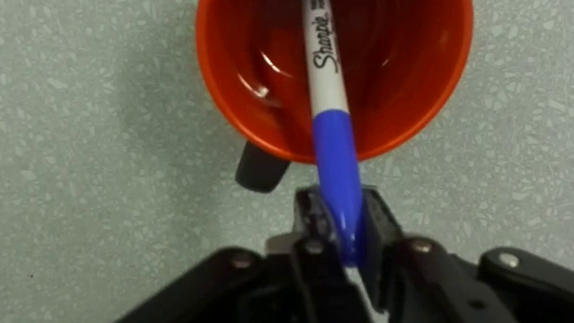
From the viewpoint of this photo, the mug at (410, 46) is 20.3 centimeters away.
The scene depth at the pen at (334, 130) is 17.5 centimeters.
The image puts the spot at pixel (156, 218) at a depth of 28.8 centimeters.
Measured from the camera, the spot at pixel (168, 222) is 28.8 centimeters away.
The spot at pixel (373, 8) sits 22.8 centimeters from the camera.
